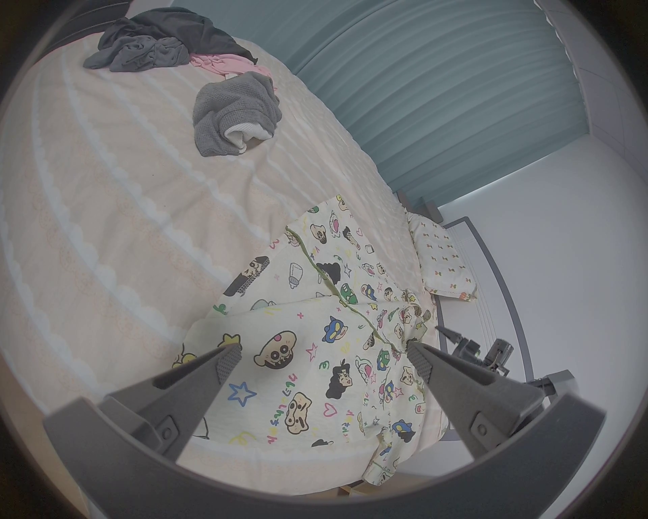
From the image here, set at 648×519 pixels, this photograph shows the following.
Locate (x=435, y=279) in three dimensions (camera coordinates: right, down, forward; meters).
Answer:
(0.596, 0.108, 0.821)

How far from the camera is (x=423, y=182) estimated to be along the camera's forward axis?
4.561ft

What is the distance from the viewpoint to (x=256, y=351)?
16.4 centimetres

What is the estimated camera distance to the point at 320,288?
272 millimetres

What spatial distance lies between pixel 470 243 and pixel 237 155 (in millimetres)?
1451

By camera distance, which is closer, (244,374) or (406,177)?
(244,374)

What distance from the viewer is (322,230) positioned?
32.3 cm

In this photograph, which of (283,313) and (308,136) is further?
(308,136)

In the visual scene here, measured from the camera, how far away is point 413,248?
949 millimetres

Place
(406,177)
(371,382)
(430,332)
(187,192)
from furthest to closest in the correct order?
(406,177) → (430,332) → (371,382) → (187,192)

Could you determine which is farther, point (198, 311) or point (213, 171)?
point (213, 171)

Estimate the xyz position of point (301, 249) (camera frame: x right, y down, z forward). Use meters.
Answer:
(-0.032, -0.014, 0.269)

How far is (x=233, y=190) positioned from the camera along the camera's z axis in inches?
8.40

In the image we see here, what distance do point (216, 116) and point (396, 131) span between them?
1410mm

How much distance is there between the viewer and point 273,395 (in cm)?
15.5

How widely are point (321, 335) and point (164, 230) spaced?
8.96 inches

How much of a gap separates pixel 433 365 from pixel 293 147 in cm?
47.1

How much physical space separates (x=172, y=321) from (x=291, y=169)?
1.077 ft

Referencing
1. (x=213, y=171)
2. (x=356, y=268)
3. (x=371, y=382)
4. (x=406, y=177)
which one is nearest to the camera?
(x=213, y=171)

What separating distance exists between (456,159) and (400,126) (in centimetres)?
57.8

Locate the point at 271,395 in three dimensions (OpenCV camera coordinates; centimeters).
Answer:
(-5.5, 14.6, 15.3)

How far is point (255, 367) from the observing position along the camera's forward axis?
0.157 m

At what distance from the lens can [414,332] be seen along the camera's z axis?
456 millimetres
